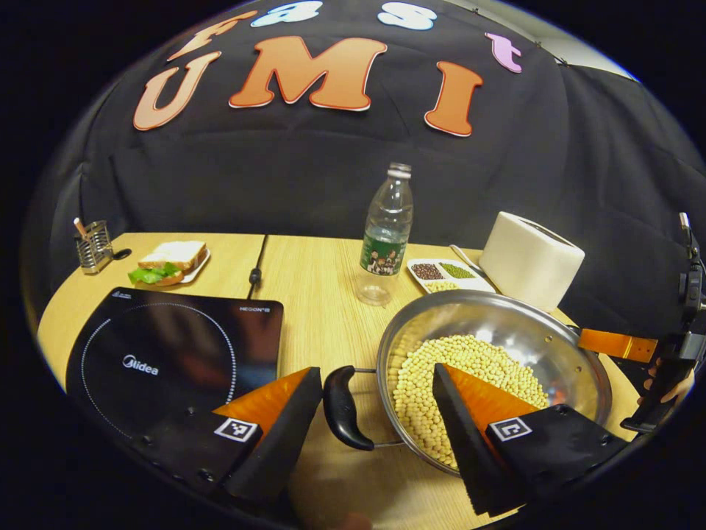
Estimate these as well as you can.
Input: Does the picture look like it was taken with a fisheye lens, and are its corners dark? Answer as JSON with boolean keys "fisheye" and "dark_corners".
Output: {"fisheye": true, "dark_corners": true}
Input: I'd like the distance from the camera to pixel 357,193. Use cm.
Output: 56.9 centimeters.
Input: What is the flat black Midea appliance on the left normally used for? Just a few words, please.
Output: Heating pots and pans for cooking
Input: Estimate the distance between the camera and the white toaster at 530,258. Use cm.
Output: 33.9 centimeters.
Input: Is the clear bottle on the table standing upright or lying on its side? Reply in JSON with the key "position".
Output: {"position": "upright"}
